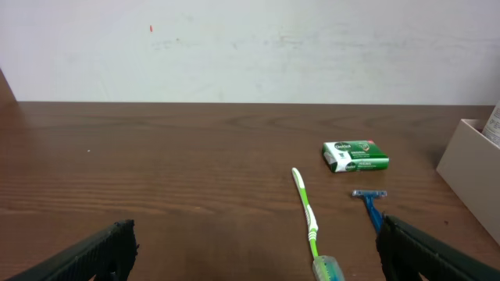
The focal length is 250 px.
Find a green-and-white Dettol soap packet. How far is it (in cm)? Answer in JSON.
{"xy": [356, 155], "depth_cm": 38.5}
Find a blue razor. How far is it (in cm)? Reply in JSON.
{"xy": [369, 195], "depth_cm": 33.9}
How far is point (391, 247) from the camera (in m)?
0.081
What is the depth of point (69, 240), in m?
0.280
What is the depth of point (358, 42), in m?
0.544
